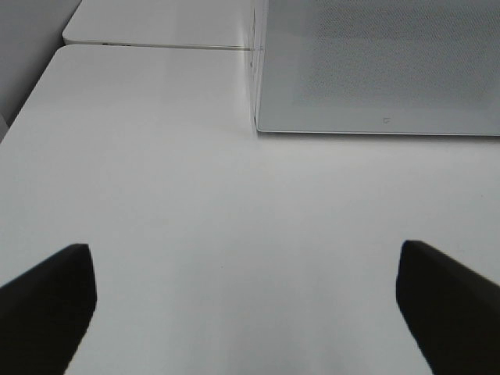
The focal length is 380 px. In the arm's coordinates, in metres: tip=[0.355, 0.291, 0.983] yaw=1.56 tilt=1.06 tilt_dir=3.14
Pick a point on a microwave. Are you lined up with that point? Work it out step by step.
Microwave: at (365, 66)
Where the gripper would land if lowered straight down: below the image
Offset right in the image ≈ 0.135 m
Offset up in the image ≈ 0.315 m
Image right, in the arm's axes = (cos(yaw), sin(yaw)) = (cos(1.56), sin(1.56)) = (0.011, 1.000)
Image up, in the arm's axes = (-sin(yaw), cos(yaw)) = (-1.000, 0.011)
Move = offset right * image right + offset up * image up = 0.135 * (0.011, 1.000) + 0.315 * (-1.000, 0.011) = (-0.314, 0.138) m
New position = tip + move = (0.355, 0.291) + (-0.314, 0.138) = (0.041, 0.429) m
Length of the move = sqrt((-0.314)^2 + 0.138^2) = 0.343 m
Lined up (within 0.02 m)? 0.343 >= 0.02, so no
